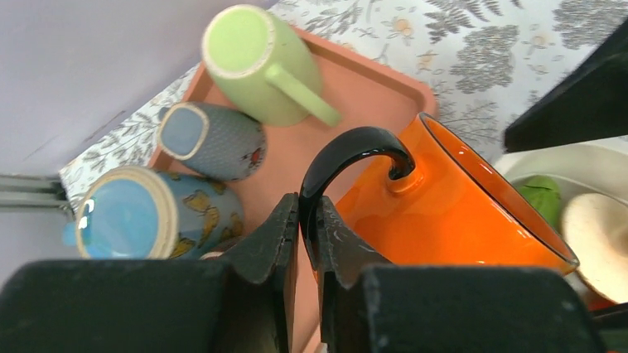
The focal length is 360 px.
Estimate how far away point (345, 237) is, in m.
0.096
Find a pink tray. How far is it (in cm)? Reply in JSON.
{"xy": [376, 96], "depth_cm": 32.7}
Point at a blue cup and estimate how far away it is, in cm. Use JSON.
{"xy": [155, 214], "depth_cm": 23.8}
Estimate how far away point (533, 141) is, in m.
0.169
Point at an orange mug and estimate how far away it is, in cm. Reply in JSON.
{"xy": [437, 212], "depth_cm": 12.5}
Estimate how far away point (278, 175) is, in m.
0.341
